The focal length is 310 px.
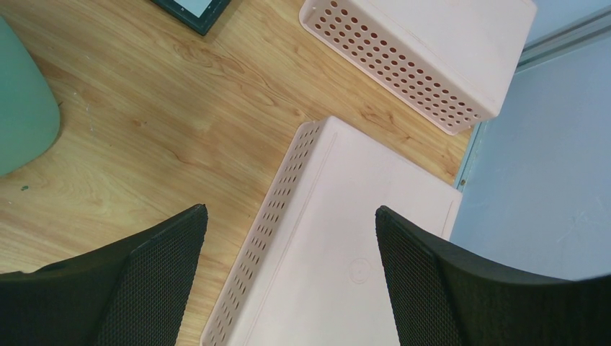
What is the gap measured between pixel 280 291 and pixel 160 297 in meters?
0.198

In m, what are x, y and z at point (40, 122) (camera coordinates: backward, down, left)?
(-0.267, -0.043, 0.228)

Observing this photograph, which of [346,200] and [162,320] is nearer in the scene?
[162,320]

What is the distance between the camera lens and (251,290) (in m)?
0.281

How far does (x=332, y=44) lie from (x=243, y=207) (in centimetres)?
24.4

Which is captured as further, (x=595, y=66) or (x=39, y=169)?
(x=595, y=66)

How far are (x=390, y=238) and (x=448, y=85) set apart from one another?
323 millimetres

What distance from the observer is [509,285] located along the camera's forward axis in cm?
5.4

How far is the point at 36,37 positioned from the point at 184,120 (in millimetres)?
159

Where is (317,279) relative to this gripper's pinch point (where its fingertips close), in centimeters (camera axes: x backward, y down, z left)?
(-14.8, 8.4, -2.0)

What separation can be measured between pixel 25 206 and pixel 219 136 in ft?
0.640

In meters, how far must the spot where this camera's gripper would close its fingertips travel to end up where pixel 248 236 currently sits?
0.225

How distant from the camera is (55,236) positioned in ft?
0.980

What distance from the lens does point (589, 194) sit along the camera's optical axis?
353 mm

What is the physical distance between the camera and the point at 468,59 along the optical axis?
0.383 meters

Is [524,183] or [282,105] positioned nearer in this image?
[282,105]

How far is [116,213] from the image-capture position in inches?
12.50

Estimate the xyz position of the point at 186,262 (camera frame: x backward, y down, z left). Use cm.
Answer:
(-12.5, 3.7, 4.7)

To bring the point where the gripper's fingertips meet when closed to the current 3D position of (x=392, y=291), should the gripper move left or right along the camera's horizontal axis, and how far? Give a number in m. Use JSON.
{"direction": "right", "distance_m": 0.042}

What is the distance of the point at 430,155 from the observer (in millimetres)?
457

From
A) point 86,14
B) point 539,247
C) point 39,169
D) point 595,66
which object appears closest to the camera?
point 39,169

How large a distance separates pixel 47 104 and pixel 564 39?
26.94 inches

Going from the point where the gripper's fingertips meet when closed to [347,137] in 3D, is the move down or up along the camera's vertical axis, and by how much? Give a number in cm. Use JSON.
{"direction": "up", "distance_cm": 5.4}

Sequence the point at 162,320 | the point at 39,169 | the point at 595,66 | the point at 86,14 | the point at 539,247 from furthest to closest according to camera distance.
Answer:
the point at 595,66 → the point at 539,247 → the point at 86,14 → the point at 39,169 → the point at 162,320

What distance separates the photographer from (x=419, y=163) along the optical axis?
1.476 feet

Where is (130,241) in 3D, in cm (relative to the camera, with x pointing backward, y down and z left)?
(-9.7, 2.2, 5.4)

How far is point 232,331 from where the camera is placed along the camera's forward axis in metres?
0.274
